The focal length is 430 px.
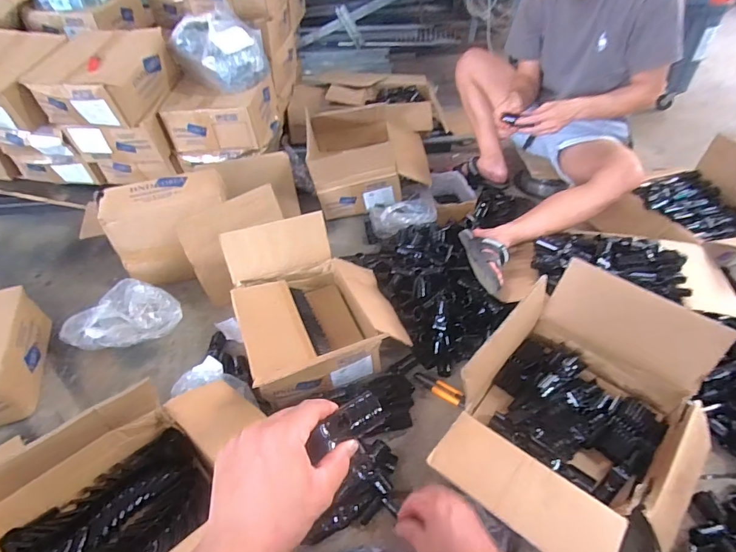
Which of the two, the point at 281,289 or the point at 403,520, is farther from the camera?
the point at 281,289

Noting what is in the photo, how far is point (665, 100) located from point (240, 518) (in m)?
2.75

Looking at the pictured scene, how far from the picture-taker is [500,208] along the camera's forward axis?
4.898 ft

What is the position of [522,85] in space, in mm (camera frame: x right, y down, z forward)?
(541, -665, 1532)

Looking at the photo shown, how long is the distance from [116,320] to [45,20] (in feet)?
4.43

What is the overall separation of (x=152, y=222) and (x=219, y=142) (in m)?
0.37

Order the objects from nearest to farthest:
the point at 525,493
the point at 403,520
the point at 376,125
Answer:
the point at 403,520
the point at 525,493
the point at 376,125

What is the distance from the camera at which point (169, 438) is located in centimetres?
86.3

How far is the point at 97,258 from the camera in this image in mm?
1433

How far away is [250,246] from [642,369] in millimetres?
923

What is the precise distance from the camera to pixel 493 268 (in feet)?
3.32

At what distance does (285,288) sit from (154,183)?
501 millimetres

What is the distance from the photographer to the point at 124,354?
110.5 centimetres

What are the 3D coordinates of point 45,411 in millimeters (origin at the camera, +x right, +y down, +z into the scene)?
(-751, 315, 990)

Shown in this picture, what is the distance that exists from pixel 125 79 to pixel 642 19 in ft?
4.77

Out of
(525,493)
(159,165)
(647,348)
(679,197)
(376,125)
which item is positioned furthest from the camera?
(376,125)

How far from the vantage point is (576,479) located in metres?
0.81

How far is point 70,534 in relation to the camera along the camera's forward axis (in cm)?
70.5

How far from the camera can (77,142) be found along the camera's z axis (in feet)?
4.53

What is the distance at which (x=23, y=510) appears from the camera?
2.334ft

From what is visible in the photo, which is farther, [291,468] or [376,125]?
[376,125]

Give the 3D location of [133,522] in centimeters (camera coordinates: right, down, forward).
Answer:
(-40.3, 42.3, 72.5)
